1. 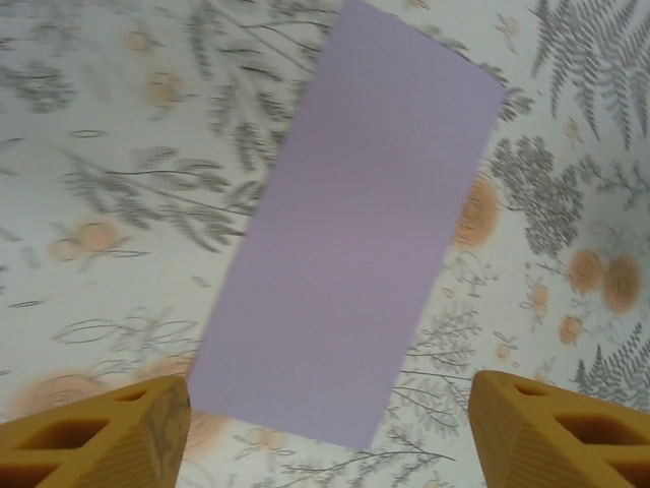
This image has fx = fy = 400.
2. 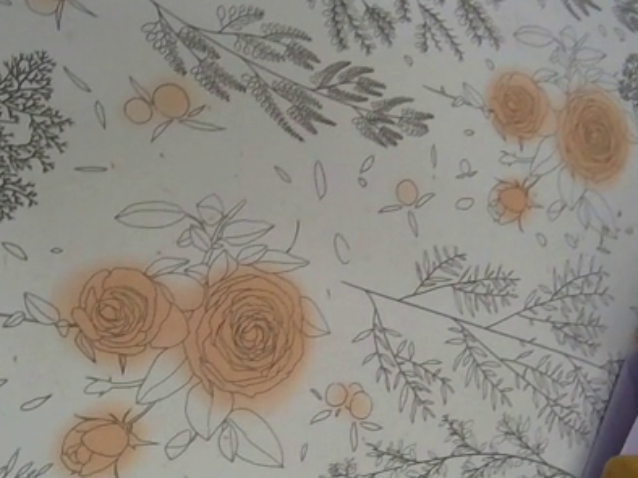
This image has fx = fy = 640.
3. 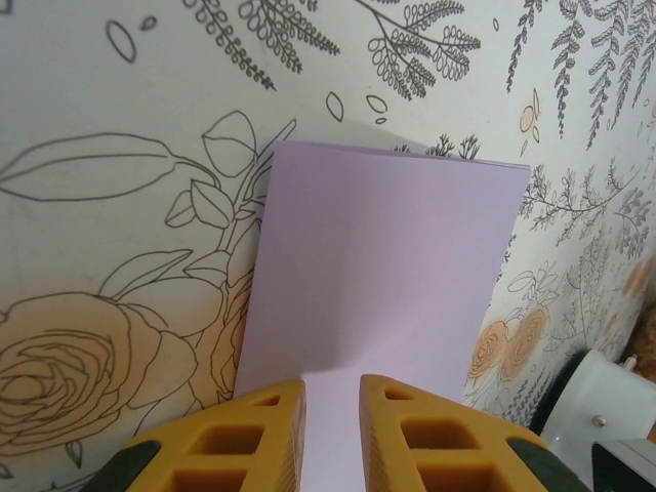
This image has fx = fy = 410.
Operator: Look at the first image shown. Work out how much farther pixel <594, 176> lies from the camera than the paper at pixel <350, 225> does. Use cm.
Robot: Pixel <594, 176> is farther by 6.3 centimeters.
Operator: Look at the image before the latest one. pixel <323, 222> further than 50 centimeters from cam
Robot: no
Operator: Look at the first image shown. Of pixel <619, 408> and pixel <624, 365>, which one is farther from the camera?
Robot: Probably pixel <624, 365>.
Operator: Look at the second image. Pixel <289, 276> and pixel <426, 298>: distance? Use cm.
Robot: About 5.5 centimeters, straight-line.
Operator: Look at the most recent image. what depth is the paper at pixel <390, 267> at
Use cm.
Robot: The camera is 9.5 centimeters from the paper at pixel <390, 267>.
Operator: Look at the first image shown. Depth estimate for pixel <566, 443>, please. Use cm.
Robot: I'd say 6.0 centimeters.
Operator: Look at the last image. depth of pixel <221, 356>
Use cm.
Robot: It's 7.5 centimeters away.
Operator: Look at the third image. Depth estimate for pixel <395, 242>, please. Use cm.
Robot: 9.2 centimeters, roughly.
